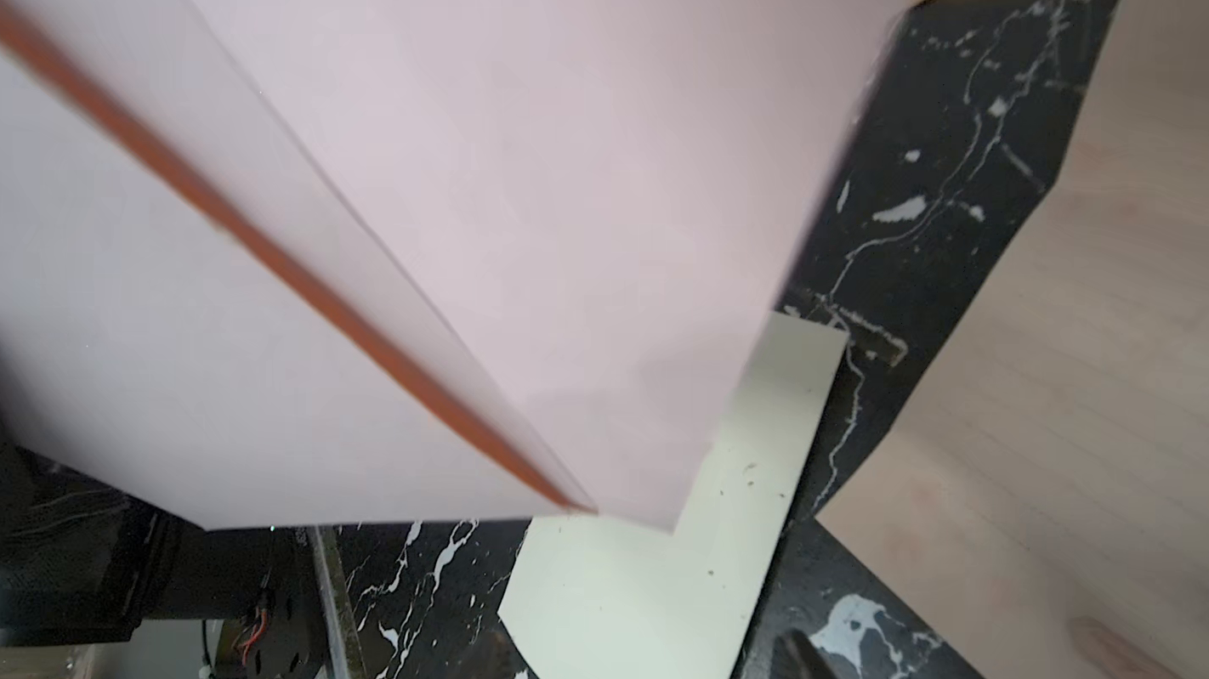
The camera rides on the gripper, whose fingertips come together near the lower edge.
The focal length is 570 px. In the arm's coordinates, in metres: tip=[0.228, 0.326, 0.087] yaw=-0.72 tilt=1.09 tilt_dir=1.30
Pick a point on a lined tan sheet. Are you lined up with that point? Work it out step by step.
Lined tan sheet: pixel (1178, 455)
Spot straight below the gripper: (835, 652)
Error right in the picture ≈ 0.080 m
Error up in the picture ≈ 0.035 m
Picture right, in the arm's axes = (cos(yaw), sin(yaw)) = (cos(-0.72), sin(-0.72)) = (0.752, -0.659)
Picture up, in the arm's axes = (-sin(yaw), cos(yaw)) = (0.659, 0.752)
Move = error right * picture right + error up * picture up = 0.080 * (0.752, -0.659) + 0.035 * (0.659, 0.752) = (0.083, -0.026) m
Goal = tip + move = (0.228, 0.326) + (0.083, -0.026) = (0.311, 0.300) m
Distance to move = sqrt(0.083^2 + (-0.026)^2) = 0.087 m
Lined up (within 0.02 m)? 0.087 >= 0.02, so no
